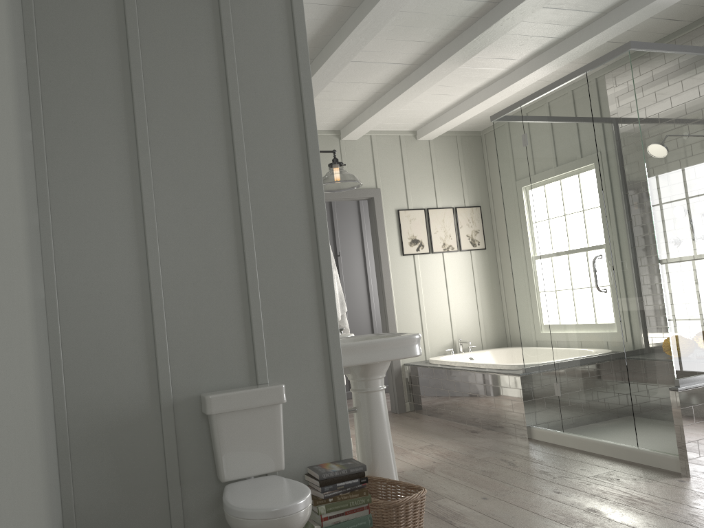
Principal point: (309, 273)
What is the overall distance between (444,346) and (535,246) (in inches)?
84.5

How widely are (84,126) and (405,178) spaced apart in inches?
164

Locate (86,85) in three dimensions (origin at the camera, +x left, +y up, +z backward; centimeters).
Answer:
(89, 75, -242)

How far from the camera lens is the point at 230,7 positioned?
2659 mm

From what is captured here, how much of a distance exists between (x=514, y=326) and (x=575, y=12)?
3275 mm

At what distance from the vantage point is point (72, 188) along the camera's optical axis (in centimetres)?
237

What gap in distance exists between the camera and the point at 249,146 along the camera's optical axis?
8.65ft

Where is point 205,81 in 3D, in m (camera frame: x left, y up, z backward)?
(0.44, 0.82, -2.60)

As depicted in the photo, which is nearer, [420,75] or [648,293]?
[648,293]

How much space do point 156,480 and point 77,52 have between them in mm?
1719

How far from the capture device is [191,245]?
251 cm

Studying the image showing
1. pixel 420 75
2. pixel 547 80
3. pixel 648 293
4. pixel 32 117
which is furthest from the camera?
pixel 547 80

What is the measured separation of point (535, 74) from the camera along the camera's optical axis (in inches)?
183

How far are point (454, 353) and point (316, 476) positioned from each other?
3861 mm

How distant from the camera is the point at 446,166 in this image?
248 inches

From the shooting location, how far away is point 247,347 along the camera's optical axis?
255 centimetres

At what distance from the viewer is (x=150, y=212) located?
245 cm

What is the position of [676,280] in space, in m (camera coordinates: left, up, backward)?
(-2.00, -0.04, -3.32)

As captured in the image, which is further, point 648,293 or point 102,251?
point 648,293

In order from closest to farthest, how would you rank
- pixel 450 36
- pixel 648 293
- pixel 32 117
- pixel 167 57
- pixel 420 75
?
pixel 32 117, pixel 167 57, pixel 648 293, pixel 450 36, pixel 420 75

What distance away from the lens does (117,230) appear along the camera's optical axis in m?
2.41

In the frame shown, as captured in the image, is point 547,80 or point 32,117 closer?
point 32,117

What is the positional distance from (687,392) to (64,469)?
10.0 feet
